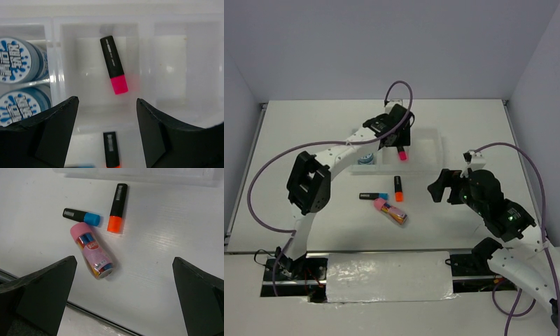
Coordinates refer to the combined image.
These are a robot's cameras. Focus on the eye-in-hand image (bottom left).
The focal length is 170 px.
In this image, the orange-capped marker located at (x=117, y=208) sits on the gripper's left.
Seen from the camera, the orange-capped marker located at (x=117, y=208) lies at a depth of 351 millimeters.
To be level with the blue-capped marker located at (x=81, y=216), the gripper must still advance 202 millimeters.
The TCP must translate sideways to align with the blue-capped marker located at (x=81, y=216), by 104 millimeters to the left.
